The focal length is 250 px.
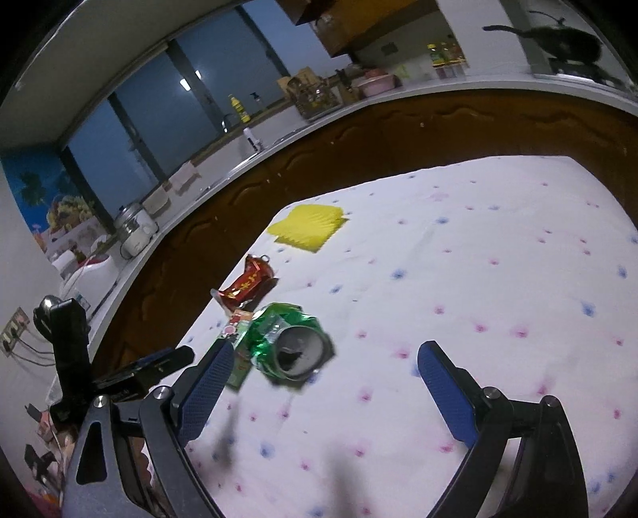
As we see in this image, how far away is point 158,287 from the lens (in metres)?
0.913

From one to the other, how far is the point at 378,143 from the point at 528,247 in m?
1.339

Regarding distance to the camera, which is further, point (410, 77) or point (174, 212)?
point (174, 212)

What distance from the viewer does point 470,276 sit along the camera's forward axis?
8.15 inches

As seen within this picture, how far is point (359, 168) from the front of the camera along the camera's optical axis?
4.368ft

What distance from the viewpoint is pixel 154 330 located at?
0.767m

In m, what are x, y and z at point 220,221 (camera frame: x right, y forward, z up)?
(-0.564, 1.243, 0.286)

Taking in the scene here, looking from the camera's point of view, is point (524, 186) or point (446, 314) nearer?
point (446, 314)

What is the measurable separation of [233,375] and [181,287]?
1.054 metres

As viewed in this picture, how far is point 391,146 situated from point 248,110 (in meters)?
1.101

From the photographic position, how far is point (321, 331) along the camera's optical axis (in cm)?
23.1

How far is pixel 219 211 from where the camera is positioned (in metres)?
1.225

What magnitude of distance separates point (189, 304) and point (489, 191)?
49.30 inches

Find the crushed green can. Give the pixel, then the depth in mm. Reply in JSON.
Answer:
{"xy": [292, 344], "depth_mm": 210}

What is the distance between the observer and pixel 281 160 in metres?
1.214

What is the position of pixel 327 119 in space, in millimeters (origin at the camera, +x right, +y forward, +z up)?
(21, 1183, 866)

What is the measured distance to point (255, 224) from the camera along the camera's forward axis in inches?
51.44

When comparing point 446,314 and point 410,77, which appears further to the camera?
point 410,77
